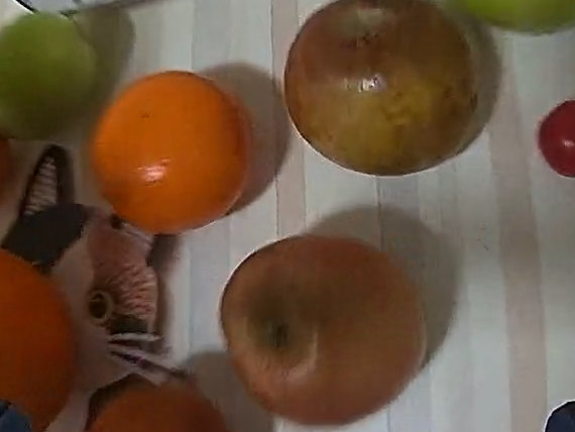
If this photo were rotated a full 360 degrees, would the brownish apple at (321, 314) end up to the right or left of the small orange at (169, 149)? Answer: right
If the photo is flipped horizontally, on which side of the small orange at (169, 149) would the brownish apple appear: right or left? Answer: left
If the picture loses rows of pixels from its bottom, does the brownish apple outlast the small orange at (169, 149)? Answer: no
